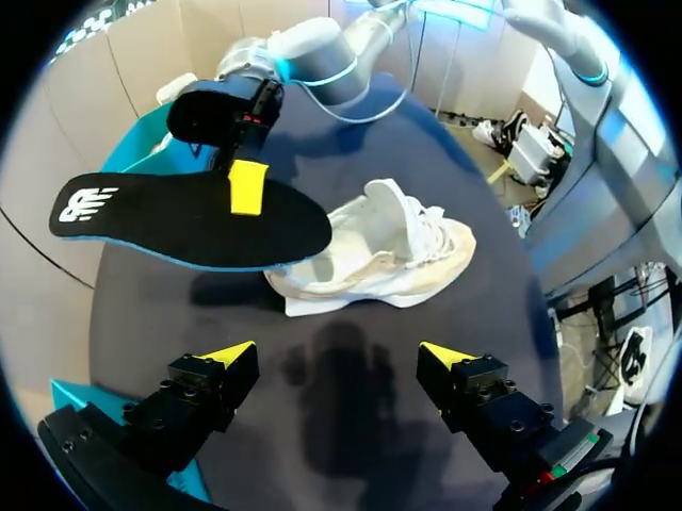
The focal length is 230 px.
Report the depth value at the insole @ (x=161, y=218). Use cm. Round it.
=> That's 11cm.
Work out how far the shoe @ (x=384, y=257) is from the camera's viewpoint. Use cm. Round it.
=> I'd estimate 20cm.
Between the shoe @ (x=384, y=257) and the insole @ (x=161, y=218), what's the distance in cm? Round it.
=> About 18cm, straight-line.
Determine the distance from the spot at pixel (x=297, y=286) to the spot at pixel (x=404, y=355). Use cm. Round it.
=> It's about 16cm.
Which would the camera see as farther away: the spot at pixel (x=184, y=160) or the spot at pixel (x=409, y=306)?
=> The spot at pixel (x=184, y=160) lies farther out.
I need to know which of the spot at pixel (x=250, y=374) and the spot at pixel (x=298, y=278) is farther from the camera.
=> That's the spot at pixel (x=298, y=278).
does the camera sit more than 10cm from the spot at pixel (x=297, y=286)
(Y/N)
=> Y.
